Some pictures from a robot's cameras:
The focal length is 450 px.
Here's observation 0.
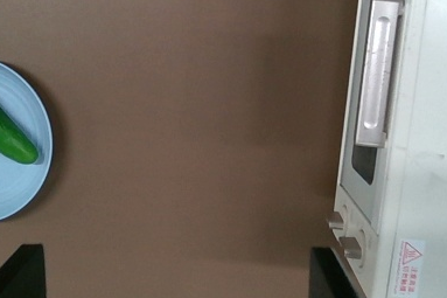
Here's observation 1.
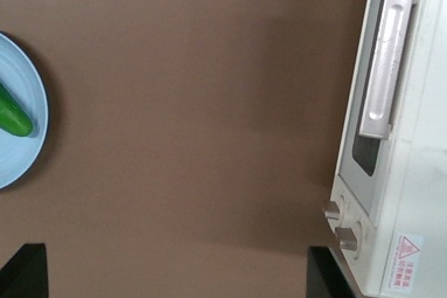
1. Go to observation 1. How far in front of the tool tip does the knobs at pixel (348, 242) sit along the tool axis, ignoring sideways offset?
The approach-axis offset between the TCP and the knobs at pixel (348, 242) is 10.6 inches.
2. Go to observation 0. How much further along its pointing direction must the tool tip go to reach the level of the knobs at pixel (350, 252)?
Measured along the approach axis, the fingertips are short of the knobs at pixel (350, 252) by 10.9 inches.
